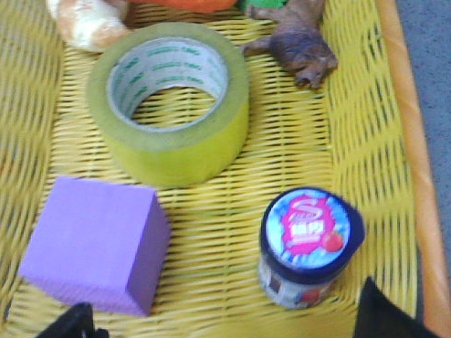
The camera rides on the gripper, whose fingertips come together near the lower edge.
What move do the gripper fingers need, in their own frame, to reach the yellow basket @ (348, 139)?
a. left: 0.086 m, up: 0.005 m and forward: 0.217 m
b. right: 0.086 m, up: 0.005 m and forward: 0.217 m
Answer: b
What move do the gripper fingers need, in their own frame, to reach the tape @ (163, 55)?
a. left: 0.046 m, up: 0.060 m and forward: 0.258 m
b. right: 0.046 m, down: 0.060 m and forward: 0.258 m
c. left: 0.046 m, down: 0.060 m and forward: 0.258 m
d. right: 0.046 m, up: 0.060 m and forward: 0.258 m
Answer: a
does the purple block fall within 0.29 m of gripper tips
a. Yes
b. No
Answer: a
